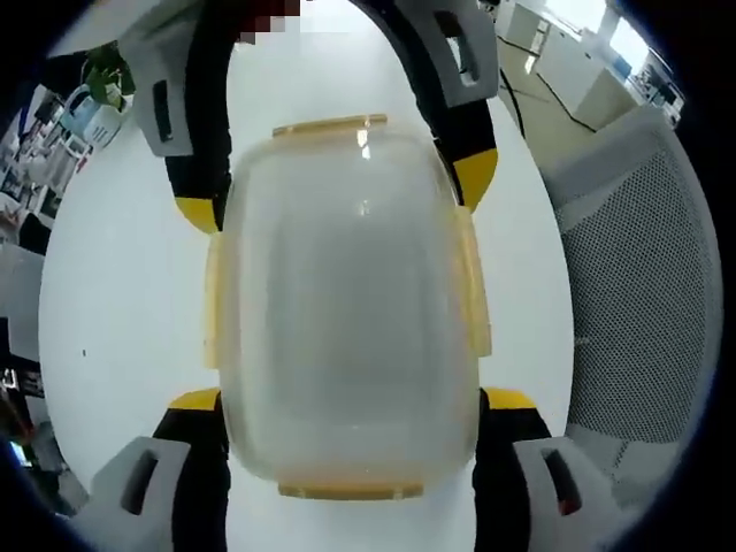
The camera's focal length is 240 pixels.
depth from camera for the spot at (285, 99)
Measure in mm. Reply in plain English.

223 mm from the camera.

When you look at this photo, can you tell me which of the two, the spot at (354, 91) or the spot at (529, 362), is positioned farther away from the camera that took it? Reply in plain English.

The spot at (354, 91) is further.

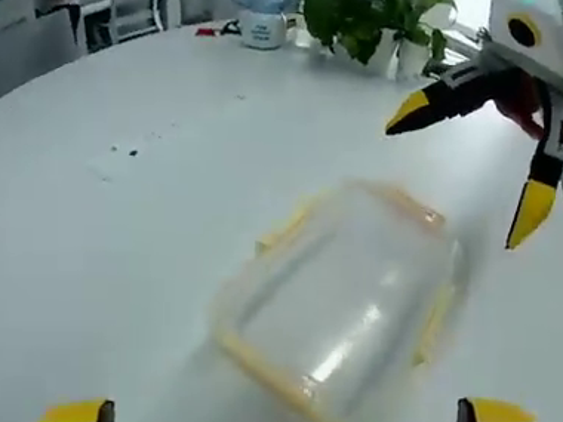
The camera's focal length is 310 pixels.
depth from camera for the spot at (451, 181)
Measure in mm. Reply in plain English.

397 mm from the camera.

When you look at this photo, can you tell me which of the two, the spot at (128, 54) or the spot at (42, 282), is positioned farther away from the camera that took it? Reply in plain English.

The spot at (128, 54) is further.

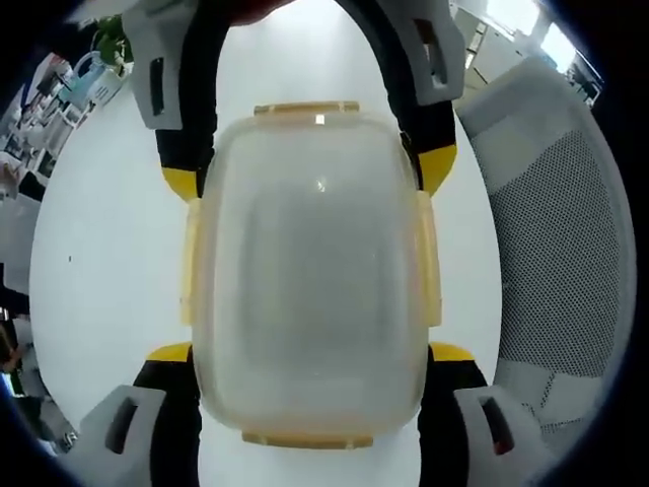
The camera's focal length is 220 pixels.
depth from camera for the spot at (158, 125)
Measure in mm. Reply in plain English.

61 mm from the camera.

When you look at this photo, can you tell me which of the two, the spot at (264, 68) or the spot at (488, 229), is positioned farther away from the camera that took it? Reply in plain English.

The spot at (264, 68) is further.

